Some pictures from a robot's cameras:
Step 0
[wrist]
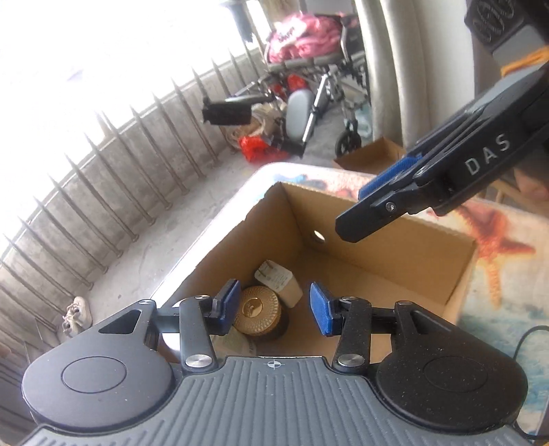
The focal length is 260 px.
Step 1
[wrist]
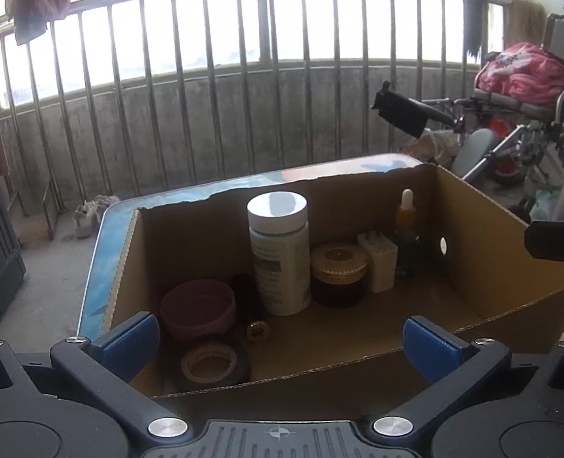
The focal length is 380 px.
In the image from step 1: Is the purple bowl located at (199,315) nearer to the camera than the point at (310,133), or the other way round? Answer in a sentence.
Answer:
For the point at (310,133) versus the purple bowl located at (199,315), closer to the camera is the purple bowl located at (199,315).
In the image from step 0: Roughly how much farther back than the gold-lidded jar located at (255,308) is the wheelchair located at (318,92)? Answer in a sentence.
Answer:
The camera's distance to the wheelchair located at (318,92) is greater than its distance to the gold-lidded jar located at (255,308) by 0.623 m.
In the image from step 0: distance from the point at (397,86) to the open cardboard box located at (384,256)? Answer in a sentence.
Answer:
The estimated distance from the open cardboard box located at (384,256) to the point at (397,86) is 0.927 m.
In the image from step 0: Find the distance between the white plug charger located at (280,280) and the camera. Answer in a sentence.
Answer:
The camera sees the white plug charger located at (280,280) at a depth of 0.253 m.
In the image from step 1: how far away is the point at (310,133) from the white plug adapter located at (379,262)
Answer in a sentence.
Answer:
The point at (310,133) lies at a distance from the white plug adapter located at (379,262) of about 1.616 m.
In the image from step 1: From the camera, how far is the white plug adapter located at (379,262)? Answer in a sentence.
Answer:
The z-distance from the camera to the white plug adapter located at (379,262) is 0.348 m.
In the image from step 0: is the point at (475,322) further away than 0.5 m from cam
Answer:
No.
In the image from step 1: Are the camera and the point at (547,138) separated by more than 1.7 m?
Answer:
No.
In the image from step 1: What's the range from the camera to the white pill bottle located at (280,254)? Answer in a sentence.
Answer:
The white pill bottle located at (280,254) has a depth from the camera of 0.324 m.
